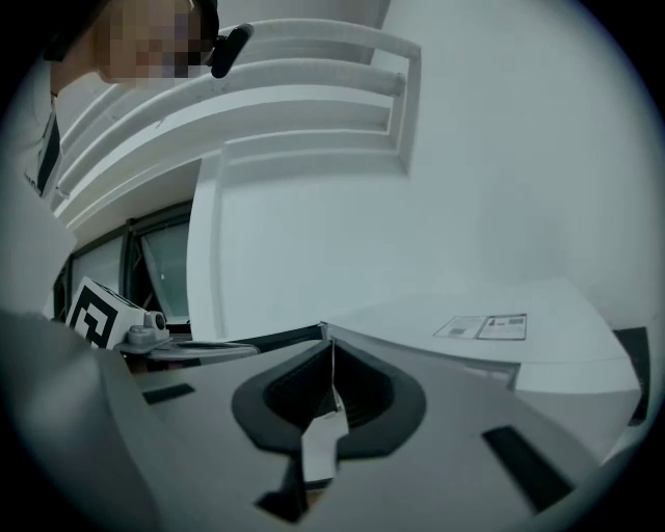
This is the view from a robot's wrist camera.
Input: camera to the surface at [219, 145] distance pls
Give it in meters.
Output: Depth: 0.561 m.
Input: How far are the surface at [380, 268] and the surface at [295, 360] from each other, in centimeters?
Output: Somewhere around 58.9 cm.
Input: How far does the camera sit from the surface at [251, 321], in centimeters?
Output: Depth: 49.9 cm.
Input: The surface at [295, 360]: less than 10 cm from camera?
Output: Yep
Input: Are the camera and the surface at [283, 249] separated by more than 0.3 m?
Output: Yep
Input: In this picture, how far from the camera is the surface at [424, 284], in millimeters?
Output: Maybe 650 mm.
